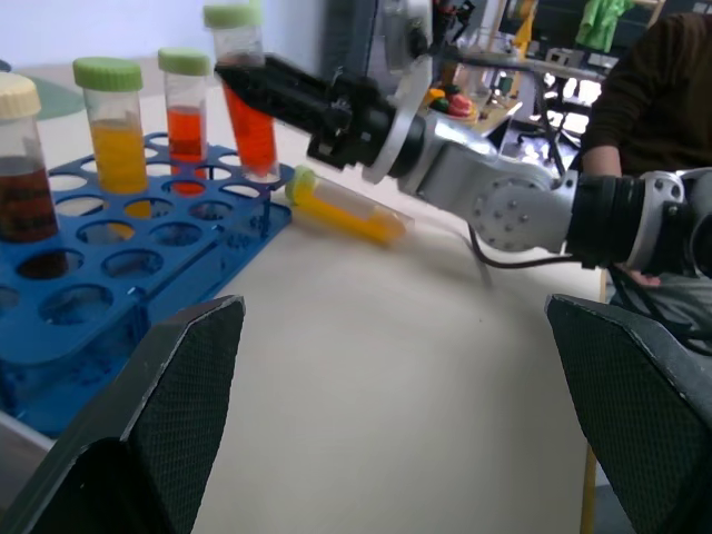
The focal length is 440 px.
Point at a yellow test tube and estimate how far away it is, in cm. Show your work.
Position in the image: (346, 213)
Opposite edges: (336, 229), (354, 192)
Size in pixels = sqrt((354 - 336)^2 + (229 - 192)^2) = 41 px
True size ≈ 3.6 cm
Depth = focal length * true size / size in pixels = 440 * 3.6 / 41 = 38.6 cm
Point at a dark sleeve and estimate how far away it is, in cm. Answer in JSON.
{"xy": [656, 100], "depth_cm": 99.3}
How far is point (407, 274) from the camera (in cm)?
33.7
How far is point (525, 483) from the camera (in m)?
0.205
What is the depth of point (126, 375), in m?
0.065
